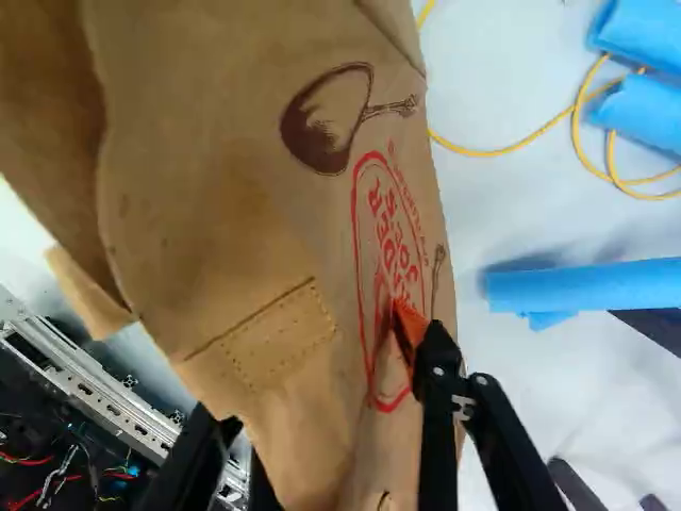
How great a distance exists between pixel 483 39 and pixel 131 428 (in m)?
0.694

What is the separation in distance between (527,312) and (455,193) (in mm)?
184

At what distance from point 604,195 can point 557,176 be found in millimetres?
79

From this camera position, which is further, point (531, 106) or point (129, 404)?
point (129, 404)

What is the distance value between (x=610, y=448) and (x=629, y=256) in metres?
0.472

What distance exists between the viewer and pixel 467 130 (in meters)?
0.303

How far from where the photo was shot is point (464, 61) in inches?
10.86

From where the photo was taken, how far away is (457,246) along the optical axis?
0.357 meters

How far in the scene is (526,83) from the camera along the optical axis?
285mm

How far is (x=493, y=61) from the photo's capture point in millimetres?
276

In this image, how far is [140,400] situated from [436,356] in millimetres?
504

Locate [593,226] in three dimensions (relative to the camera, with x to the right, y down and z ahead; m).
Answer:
(0.340, -0.055, 0.349)

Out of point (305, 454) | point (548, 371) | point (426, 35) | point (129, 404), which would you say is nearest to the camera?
point (305, 454)

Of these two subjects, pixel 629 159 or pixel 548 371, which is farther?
pixel 548 371

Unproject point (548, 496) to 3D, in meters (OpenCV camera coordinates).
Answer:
(0.057, 0.067, 0.071)

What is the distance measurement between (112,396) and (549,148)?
2.298 feet

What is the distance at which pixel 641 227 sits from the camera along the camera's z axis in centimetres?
35.0

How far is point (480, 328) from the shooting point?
40.4 centimetres

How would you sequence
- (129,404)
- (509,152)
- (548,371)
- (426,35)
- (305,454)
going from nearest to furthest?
(305,454), (426,35), (509,152), (129,404), (548,371)

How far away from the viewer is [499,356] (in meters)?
0.425

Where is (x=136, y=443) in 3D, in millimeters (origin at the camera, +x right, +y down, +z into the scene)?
(-327, 272, 376)

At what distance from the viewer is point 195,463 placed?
0.082 metres

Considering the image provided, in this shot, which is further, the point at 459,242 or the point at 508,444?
the point at 459,242
